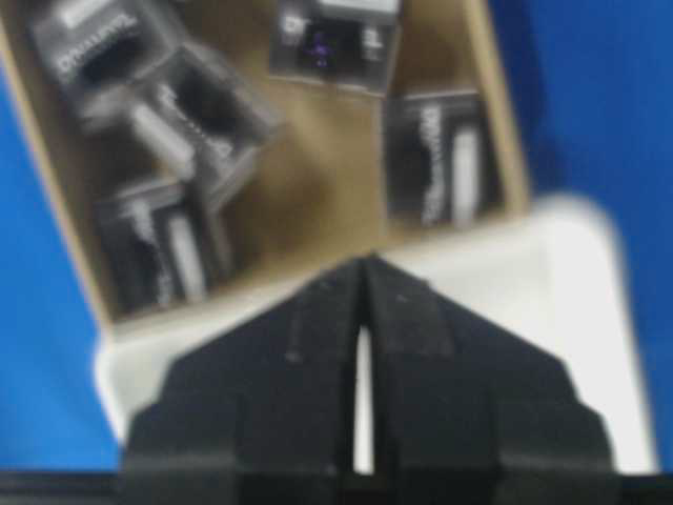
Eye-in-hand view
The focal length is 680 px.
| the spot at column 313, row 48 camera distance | 12.8 inches |
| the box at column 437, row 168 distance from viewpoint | 13.4 inches |
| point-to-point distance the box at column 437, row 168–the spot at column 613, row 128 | 4.2 inches |
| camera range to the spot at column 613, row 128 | 14.5 inches |
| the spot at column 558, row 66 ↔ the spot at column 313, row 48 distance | 5.3 inches |
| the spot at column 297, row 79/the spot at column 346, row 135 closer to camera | the spot at column 297, row 79 |
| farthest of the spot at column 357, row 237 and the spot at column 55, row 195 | the spot at column 357, row 237 |
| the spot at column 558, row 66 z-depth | 14.3 inches |
